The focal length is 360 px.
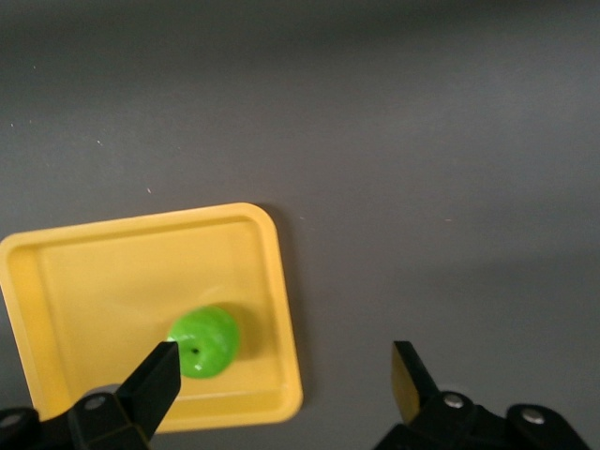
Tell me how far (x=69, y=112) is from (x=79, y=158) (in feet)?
0.175

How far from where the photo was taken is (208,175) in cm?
41.7

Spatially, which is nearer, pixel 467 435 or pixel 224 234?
pixel 467 435

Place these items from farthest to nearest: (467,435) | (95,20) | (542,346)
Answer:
1. (542,346)
2. (95,20)
3. (467,435)

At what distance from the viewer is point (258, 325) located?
0.442 meters

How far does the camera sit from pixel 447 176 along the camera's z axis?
404 millimetres

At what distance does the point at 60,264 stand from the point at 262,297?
0.253 m

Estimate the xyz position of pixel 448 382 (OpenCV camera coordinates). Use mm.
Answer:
(181, 194, 446)

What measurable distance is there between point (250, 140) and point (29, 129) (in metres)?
0.261

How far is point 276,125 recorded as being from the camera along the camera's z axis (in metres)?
0.404

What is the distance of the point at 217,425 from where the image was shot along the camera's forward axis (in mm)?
441

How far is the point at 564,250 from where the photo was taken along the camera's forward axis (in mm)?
412

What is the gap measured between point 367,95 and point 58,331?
18.72 inches

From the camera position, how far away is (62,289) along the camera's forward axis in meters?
0.447

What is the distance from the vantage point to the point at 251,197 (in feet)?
1.375

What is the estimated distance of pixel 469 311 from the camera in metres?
0.429

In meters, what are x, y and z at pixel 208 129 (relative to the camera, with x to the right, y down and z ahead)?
(-0.106, -0.109, 0.409)

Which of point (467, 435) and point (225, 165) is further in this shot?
point (225, 165)

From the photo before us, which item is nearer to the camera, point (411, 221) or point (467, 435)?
point (467, 435)

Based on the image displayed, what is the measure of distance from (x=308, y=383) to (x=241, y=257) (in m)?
0.182

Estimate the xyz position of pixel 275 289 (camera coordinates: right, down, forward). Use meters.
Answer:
(-0.030, 0.070, 0.405)

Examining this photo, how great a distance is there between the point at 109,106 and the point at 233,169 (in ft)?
0.520

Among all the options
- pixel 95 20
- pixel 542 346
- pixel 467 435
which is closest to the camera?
pixel 467 435
